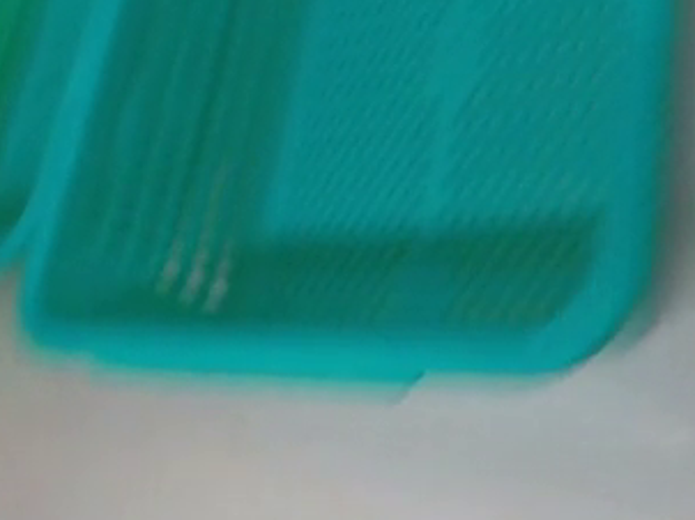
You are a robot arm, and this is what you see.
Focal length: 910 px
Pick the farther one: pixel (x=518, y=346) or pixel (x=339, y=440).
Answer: pixel (x=339, y=440)
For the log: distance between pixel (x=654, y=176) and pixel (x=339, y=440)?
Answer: 19.8 cm
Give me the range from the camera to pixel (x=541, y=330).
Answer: 22.7 cm
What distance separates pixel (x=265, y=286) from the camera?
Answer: 42.6 cm
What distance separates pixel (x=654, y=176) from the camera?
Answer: 22.6 cm
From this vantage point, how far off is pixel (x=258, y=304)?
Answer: 42.4 cm
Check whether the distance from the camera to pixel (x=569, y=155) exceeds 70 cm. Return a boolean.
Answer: false
